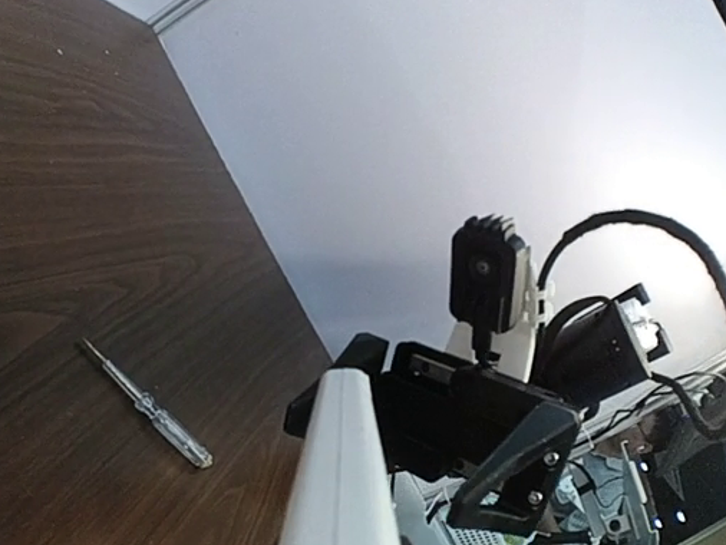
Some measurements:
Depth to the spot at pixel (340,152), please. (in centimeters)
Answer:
Looks like 75.8 centimeters.
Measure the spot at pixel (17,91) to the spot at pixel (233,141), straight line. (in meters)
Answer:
Just about 0.466 meters.
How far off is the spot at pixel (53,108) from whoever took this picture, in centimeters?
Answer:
That's 35.3 centimeters.
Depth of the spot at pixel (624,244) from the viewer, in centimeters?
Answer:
About 73.9 centimeters.
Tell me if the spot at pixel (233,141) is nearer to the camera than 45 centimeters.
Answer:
no
